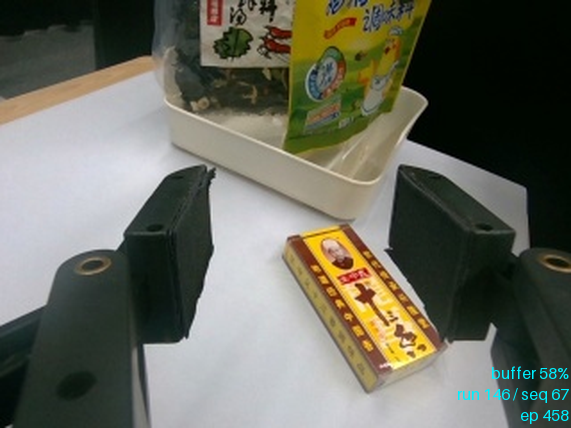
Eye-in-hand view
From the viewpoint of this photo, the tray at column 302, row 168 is 34 cm away.
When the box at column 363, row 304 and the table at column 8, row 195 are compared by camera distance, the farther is the table.
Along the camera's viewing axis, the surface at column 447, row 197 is 9 cm out.
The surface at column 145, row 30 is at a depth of 133 cm.
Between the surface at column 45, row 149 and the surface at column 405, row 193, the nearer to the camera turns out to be the surface at column 405, row 193.
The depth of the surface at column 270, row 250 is 32 cm.
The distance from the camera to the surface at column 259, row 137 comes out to 44 cm.
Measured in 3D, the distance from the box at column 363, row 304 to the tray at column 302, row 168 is 13 cm.
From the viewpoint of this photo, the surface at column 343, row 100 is 33 cm away.
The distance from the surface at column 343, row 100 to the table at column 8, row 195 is 29 cm.
